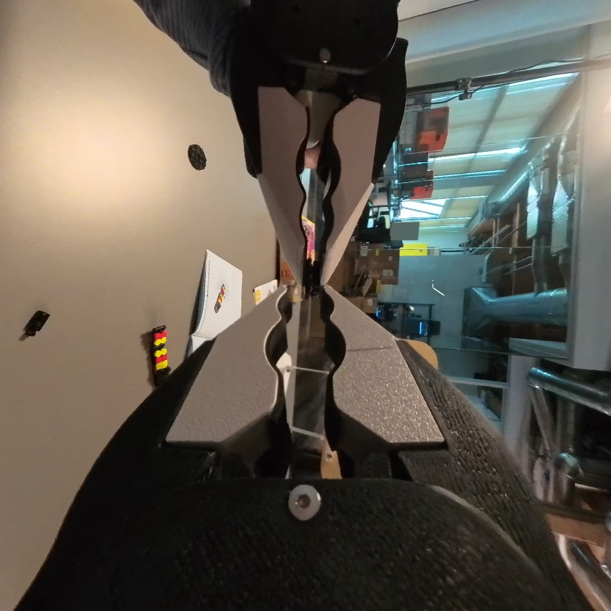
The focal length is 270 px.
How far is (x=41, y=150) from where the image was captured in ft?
0.753

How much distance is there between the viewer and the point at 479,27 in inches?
99.49

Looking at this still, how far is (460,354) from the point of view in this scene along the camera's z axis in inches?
191.54

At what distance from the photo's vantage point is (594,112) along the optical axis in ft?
7.739

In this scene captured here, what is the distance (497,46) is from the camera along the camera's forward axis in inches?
105.85

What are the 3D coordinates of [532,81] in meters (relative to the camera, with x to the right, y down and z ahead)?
(2.755, -2.709, 3.391)

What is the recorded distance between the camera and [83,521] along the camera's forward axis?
1.97 inches

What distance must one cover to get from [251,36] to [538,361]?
166.03 inches

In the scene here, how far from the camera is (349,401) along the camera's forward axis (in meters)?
0.073

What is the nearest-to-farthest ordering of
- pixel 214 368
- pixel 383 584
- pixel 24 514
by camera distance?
pixel 383 584
pixel 214 368
pixel 24 514

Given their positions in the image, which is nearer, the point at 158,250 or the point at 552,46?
the point at 158,250

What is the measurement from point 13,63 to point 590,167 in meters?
3.541

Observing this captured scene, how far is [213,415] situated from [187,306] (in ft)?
1.159

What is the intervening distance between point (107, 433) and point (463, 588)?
0.356 metres

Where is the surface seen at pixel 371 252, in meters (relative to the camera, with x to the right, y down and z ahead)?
(0.995, -0.792, 4.195)

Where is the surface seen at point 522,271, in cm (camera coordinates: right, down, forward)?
(353.0, -54.7, 445.6)

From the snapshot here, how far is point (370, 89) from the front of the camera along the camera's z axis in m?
0.146

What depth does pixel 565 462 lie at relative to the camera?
2473 mm

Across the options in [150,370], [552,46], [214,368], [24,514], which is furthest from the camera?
[552,46]

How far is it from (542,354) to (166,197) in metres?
3.574

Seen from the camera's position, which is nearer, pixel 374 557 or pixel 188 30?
pixel 374 557

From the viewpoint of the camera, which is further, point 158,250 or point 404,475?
point 158,250

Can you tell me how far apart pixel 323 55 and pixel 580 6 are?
12.649 feet
